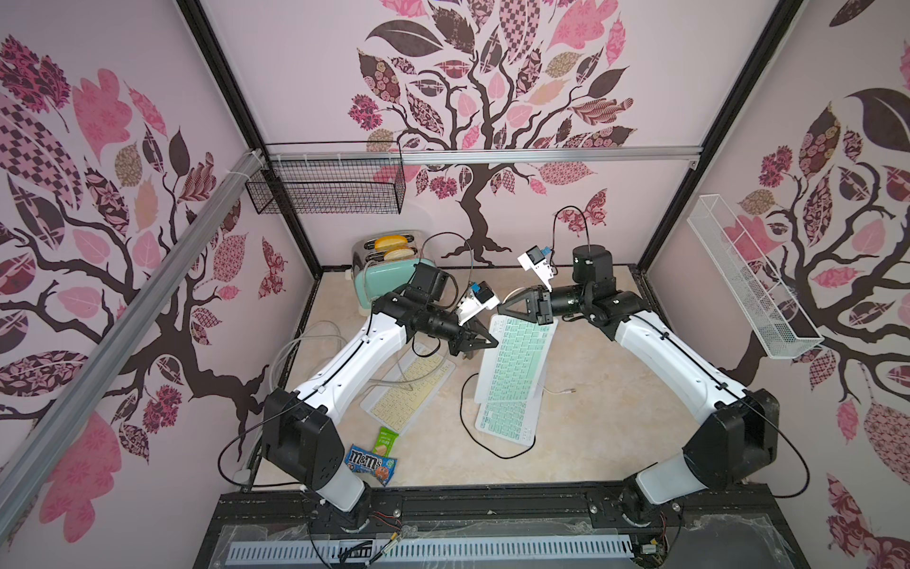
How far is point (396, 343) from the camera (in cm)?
55.3
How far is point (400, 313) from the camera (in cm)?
56.7
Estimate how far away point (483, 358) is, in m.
0.749
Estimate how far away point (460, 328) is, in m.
0.671
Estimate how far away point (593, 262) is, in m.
0.601
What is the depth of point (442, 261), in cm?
126.3
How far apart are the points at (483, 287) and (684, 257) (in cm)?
79.2
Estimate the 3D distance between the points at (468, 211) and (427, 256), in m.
0.214
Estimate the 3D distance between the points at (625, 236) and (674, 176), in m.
0.233
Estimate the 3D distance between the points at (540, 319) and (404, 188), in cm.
58.0
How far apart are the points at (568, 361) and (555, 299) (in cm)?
40.6
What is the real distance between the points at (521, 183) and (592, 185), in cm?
21.0
